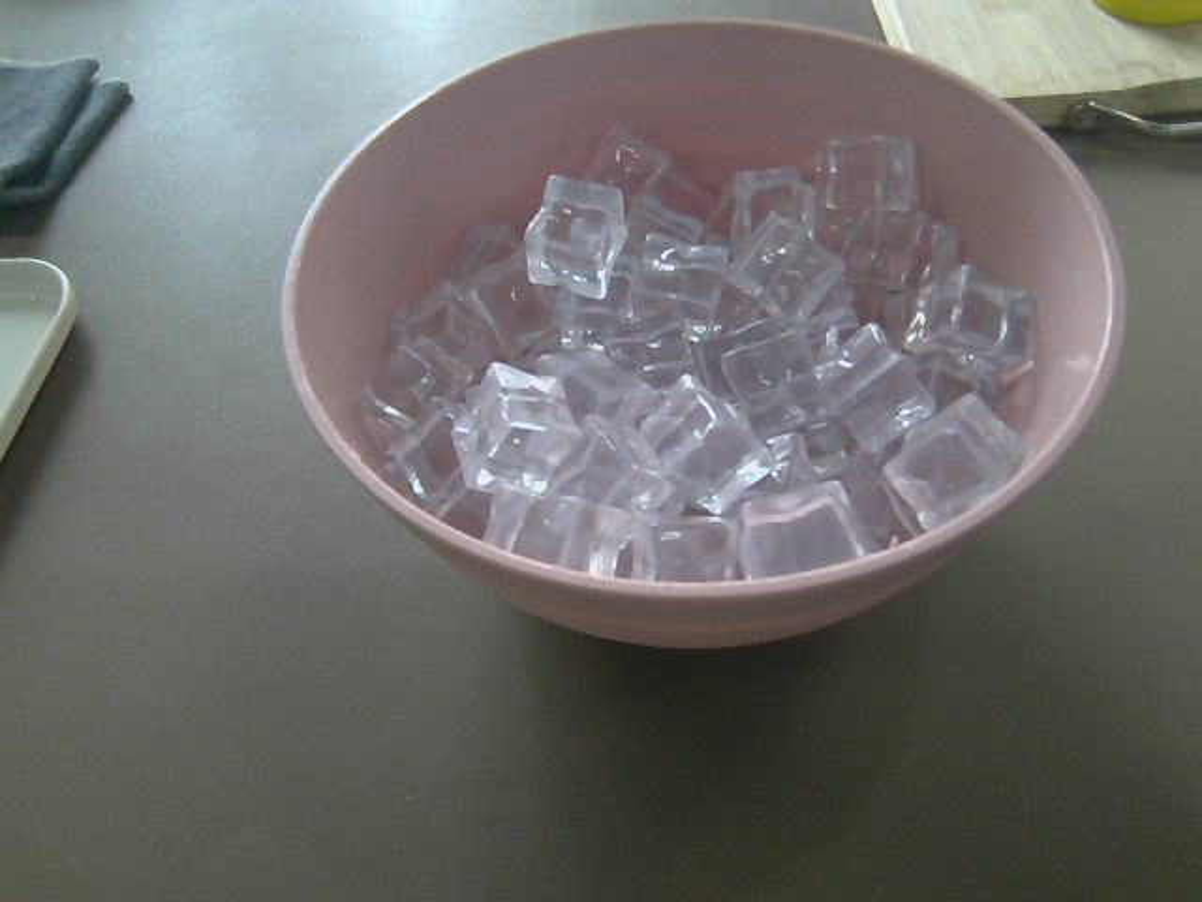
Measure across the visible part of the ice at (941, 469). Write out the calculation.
Real size ≈ 2.8 cm
Edge pixels: (903, 498), (1004, 422)
Apparent size = √((1004 - 903)² + (498 - 422)²) = 126 px
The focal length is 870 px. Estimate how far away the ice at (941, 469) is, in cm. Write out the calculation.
Distance = focal length × real size / apparent size = 870 × 2.8 / 126 = 19.3 cm
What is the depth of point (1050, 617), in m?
0.25
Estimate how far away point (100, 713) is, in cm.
25.9
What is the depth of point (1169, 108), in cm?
37.5
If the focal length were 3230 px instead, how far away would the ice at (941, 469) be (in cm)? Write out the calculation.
Distance = focal length × real size / apparent size = 3230 × 2.8 / 126 = 71.8 cm
